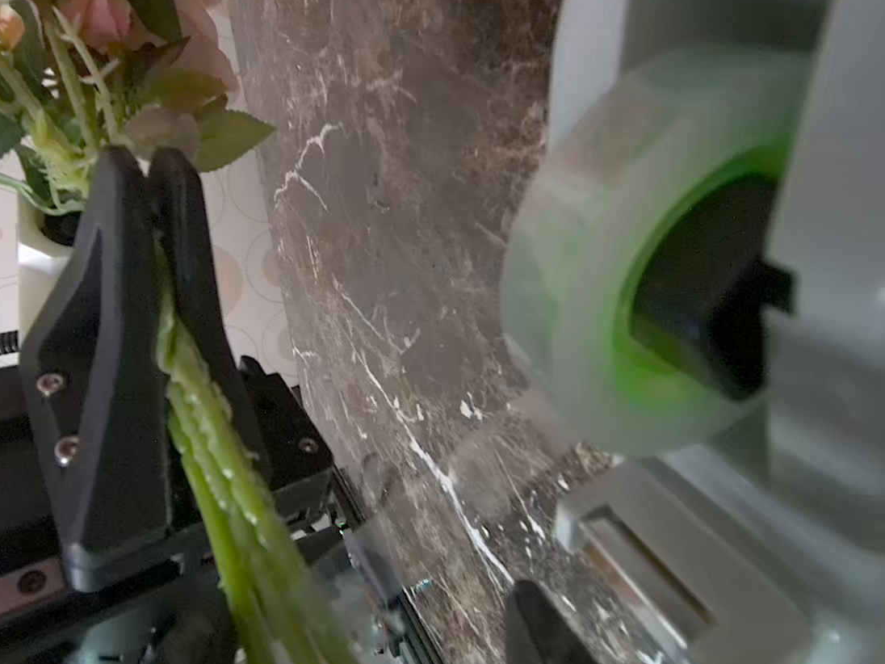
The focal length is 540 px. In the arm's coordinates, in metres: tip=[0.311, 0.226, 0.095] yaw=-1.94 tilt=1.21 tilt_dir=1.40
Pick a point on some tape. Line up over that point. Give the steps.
Tape: at (853, 241)
Where the gripper would land: (570, 531)
Gap right in the image ≈ 0.019 m
Gap up in the image ≈ 0.074 m
Image right, in the arm's axes = (cos(yaw), sin(yaw)) = (cos(-1.94), sin(-1.94)) = (-0.361, -0.933)
Image up, in the arm's axes = (-sin(yaw), cos(yaw)) = (0.933, -0.361)
Move = gap right * image right + gap up * image up = 0.019 * (-0.361, -0.933) + 0.074 * (0.933, -0.361) = (0.062, -0.044) m
Target = tip + move = (0.311, 0.226) + (0.062, -0.044) = (0.373, 0.182) m
Distance to move = sqrt(0.062^2 + (-0.044)^2) = 0.076 m
Lined up to begin with (within 0.02 m)? 0.076 >= 0.02, so no
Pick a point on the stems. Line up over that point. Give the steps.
Stems: at (323, 661)
Where the gripper would land: (570, 531)
Gap right in the image ≈ 0.005 m (measured in the arm's xy plane; from this camera angle, the point appears left of the landing spot)
Gap up in the image ≈ 0.002 m
Image right, in the arm's axes = (cos(yaw), sin(yaw)) = (cos(-1.94), sin(-1.94)) = (-0.361, -0.933)
Image up, in the arm's axes = (-sin(yaw), cos(yaw)) = (0.933, -0.361)
Move = gap right * image right + gap up * image up = 0.005 * (-0.361, -0.933) + 0.002 * (0.933, -0.361) = (0.000, -0.005) m
Target = tip + move = (0.311, 0.226) + (0.000, -0.005) = (0.311, 0.221) m
Distance to move = sqrt(0.000^2 + (-0.005)^2) = 0.005 m
Lined up to begin with (within 0.02 m)? 0.005 < 0.02, so yes
